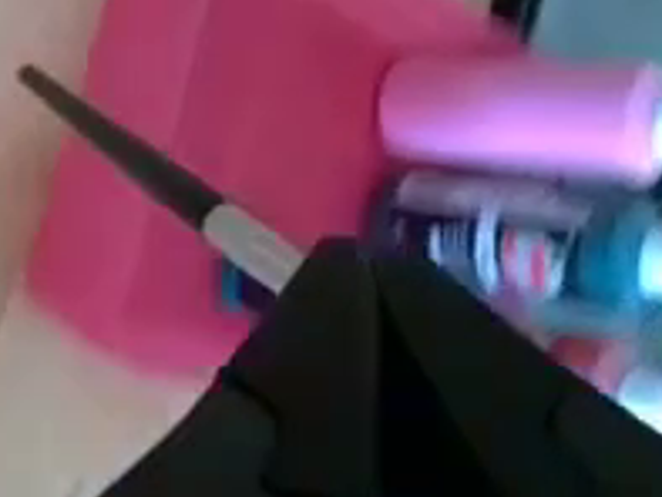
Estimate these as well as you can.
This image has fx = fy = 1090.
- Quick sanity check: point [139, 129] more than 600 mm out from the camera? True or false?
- false
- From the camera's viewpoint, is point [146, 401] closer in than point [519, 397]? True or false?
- false
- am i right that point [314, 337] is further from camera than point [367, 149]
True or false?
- false
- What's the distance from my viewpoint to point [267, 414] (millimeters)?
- 71 mm
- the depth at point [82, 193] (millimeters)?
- 390 mm
